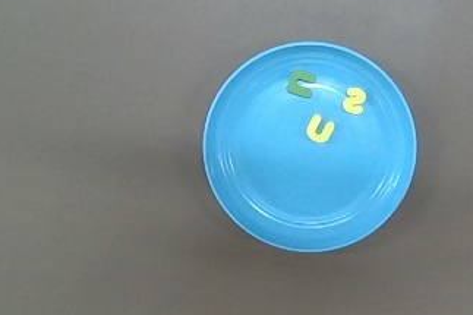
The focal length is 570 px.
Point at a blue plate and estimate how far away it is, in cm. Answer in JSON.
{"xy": [268, 186], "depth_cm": 55.1}
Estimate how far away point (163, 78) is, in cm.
54.2
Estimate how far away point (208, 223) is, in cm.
56.5
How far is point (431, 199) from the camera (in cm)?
55.9
